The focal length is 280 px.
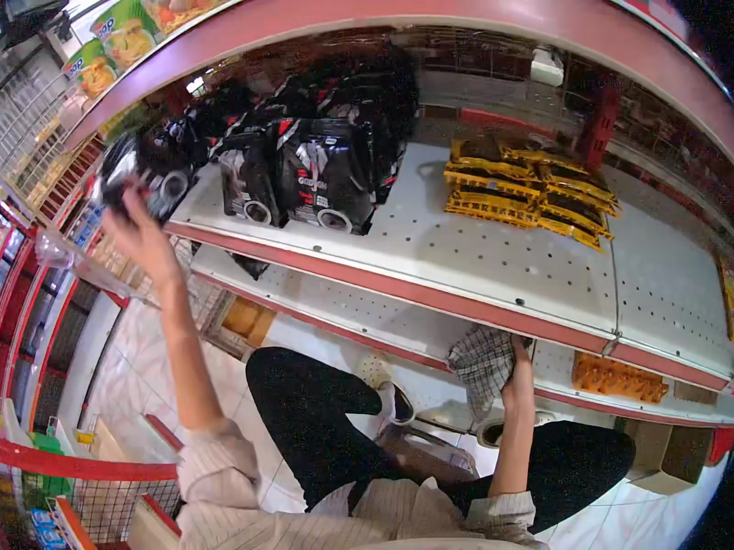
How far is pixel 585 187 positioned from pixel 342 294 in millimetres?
467

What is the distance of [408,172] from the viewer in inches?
12.96

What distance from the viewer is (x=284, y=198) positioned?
0.285m

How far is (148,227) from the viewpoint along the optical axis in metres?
0.236

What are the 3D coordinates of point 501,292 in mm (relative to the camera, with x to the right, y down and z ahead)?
(125, 15, 241)

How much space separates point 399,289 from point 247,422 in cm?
100.1

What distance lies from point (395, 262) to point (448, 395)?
0.698 metres

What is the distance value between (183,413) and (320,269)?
26.9 centimetres

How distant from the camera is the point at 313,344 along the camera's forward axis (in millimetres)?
921

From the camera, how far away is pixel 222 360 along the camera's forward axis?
1.101 m

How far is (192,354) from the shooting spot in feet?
0.922

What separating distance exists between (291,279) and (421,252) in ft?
1.317

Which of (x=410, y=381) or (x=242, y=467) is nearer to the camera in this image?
(x=242, y=467)

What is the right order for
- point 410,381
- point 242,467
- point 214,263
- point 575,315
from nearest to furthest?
1. point 575,315
2. point 242,467
3. point 214,263
4. point 410,381

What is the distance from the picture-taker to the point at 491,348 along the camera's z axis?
39.2 cm

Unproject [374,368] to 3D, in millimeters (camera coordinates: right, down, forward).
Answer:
(26, 280, 815)

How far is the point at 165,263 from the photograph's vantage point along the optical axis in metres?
0.246

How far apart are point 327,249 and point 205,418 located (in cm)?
27.5

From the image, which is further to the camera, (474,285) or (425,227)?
(425,227)

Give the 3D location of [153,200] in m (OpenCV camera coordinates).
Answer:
(-0.232, -0.085, 0.236)

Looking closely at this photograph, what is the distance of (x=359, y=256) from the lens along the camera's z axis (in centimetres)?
28.4

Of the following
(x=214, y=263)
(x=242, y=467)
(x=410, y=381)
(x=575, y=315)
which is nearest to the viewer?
(x=575, y=315)

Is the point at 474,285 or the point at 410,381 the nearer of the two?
the point at 474,285
